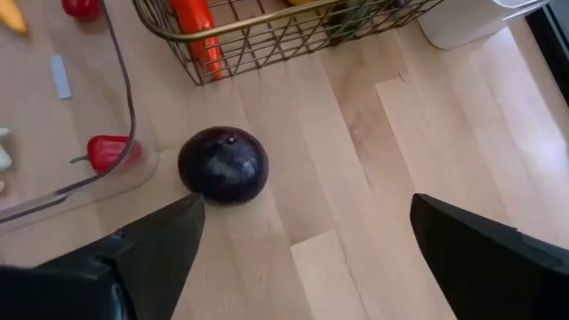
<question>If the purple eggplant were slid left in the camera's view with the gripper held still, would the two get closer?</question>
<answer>no</answer>
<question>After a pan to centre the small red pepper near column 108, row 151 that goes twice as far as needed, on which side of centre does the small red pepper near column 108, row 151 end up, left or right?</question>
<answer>right</answer>
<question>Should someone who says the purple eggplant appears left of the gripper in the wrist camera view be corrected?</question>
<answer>no</answer>
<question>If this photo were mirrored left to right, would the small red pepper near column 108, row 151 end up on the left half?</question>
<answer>no</answer>
